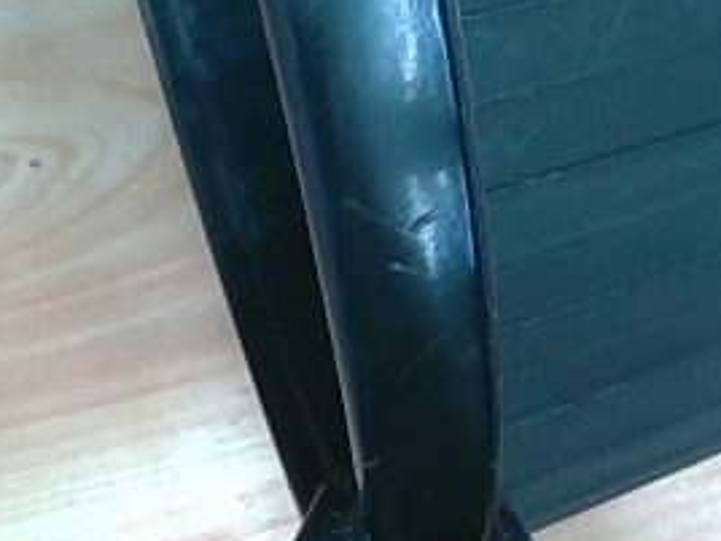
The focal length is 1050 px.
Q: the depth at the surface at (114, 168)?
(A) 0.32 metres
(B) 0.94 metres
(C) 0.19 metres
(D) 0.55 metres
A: A
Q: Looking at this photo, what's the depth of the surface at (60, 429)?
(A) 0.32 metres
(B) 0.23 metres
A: A
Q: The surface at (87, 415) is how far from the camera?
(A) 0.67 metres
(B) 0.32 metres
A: B
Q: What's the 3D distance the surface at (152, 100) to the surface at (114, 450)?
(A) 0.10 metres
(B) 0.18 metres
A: A
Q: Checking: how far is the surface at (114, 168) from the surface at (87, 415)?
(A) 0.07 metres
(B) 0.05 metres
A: A
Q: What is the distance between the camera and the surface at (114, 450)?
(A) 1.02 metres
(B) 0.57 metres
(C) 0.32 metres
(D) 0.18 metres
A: C
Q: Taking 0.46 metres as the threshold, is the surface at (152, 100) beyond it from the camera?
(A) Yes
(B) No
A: B
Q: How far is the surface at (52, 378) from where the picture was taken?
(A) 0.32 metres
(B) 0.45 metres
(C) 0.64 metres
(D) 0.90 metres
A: A
